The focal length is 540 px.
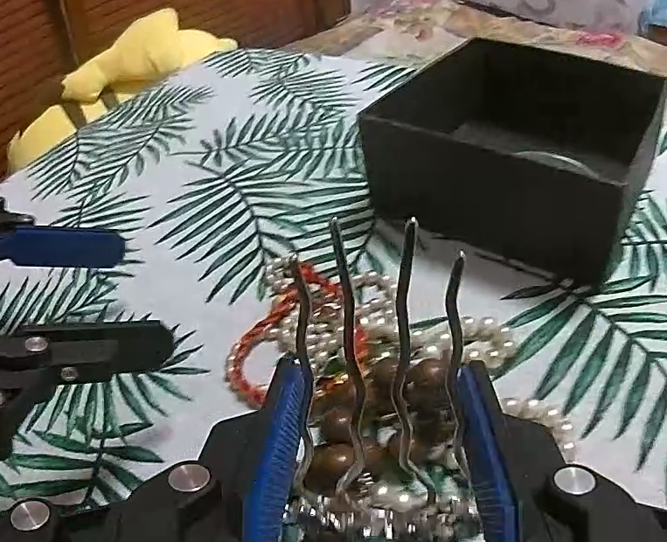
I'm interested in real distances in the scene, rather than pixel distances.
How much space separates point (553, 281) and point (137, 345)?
0.571ft

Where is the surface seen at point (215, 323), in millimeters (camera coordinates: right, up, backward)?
(-54, -24, -240)

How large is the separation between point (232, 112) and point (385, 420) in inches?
12.05

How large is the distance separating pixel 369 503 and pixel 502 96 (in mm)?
262

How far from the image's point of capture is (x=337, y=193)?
301mm

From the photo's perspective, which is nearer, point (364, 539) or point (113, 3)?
point (364, 539)

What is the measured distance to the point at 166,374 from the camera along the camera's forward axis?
221 millimetres

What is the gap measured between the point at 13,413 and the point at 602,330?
213 mm

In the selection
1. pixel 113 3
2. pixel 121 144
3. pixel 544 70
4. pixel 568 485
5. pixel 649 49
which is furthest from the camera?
pixel 649 49

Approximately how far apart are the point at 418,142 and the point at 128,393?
0.168 metres

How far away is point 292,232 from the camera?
11.06 inches

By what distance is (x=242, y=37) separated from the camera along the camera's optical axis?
123.6cm

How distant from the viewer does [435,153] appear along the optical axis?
0.229 meters

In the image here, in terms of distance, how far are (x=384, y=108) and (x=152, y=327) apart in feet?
0.522

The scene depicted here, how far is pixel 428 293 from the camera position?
0.768 ft

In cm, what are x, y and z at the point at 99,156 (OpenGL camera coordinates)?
(-18.6, 8.8, -39.0)

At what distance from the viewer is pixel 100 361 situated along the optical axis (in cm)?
15.3

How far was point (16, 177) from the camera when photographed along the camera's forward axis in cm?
38.9

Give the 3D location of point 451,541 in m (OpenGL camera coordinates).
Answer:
(0.036, -0.086, -0.153)

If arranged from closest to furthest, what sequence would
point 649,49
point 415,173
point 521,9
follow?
point 415,173
point 649,49
point 521,9

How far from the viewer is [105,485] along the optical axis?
18.3cm

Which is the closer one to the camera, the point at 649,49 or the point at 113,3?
the point at 113,3

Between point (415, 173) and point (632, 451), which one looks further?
point (415, 173)
